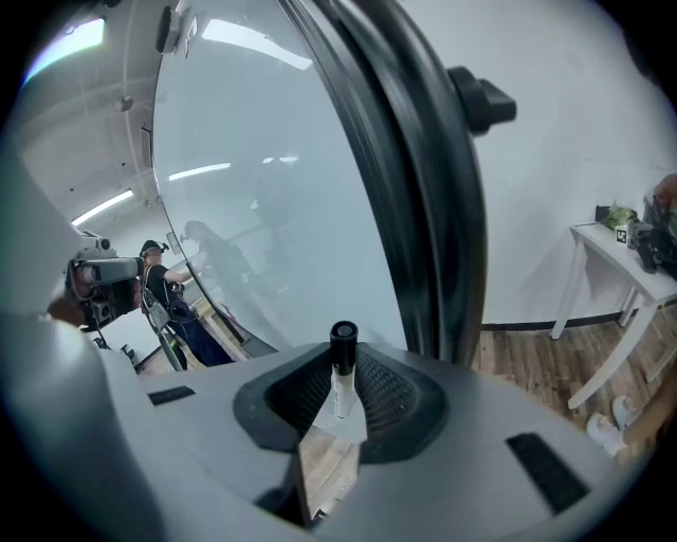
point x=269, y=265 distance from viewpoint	14.5 cm
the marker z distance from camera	10.3 cm
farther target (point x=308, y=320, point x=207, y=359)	point x=207, y=359
